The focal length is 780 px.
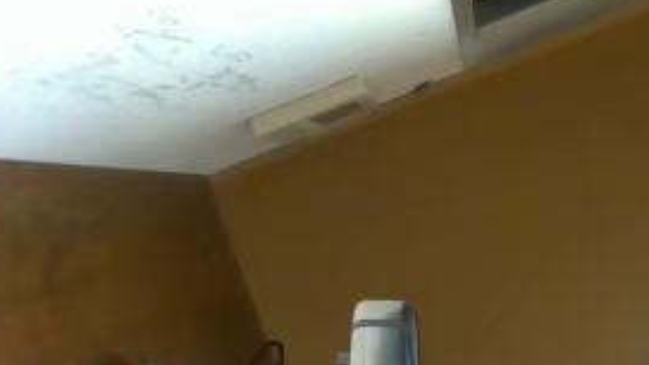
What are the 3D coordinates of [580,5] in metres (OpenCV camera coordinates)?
(0.311, -0.213, 0.931)

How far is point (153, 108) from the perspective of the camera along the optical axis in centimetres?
61.6

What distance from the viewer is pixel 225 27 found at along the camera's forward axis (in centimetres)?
49.2

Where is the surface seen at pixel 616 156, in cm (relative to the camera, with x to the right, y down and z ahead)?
(35.1, -3.2, 90.8)

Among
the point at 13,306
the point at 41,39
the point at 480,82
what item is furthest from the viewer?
the point at 480,82

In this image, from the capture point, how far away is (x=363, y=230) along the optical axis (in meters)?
0.986

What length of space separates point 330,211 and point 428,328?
7.64 inches

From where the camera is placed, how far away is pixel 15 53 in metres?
0.426

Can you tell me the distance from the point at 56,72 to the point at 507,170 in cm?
60.5

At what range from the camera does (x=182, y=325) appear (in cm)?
79.8

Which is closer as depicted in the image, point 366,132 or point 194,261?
point 194,261

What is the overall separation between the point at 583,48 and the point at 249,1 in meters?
0.585

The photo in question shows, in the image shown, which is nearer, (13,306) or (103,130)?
(13,306)

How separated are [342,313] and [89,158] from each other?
1.346ft

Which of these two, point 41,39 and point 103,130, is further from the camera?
point 103,130

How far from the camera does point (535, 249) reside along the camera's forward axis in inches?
36.52

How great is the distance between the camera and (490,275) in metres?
0.941

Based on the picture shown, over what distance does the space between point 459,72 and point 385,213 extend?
19.6 centimetres

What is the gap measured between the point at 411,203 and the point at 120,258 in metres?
0.385

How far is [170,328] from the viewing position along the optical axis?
30.42 inches

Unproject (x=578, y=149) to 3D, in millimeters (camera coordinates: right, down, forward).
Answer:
(308, -40, 920)

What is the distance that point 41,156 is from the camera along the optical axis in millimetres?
645

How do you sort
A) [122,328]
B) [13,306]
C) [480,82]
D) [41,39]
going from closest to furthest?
1. [41,39]
2. [13,306]
3. [122,328]
4. [480,82]
